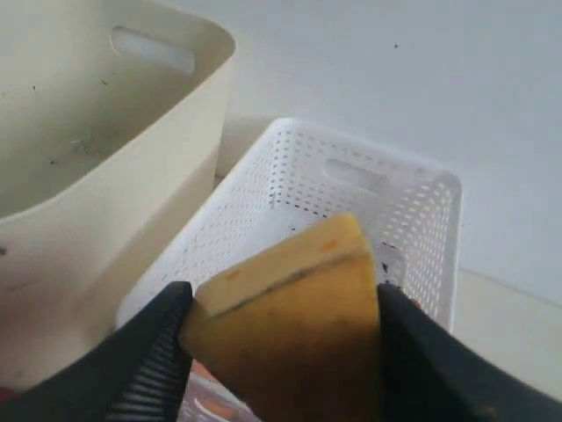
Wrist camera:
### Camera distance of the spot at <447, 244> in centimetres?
26.6

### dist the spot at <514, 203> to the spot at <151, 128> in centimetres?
25.7

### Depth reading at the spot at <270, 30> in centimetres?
30.7

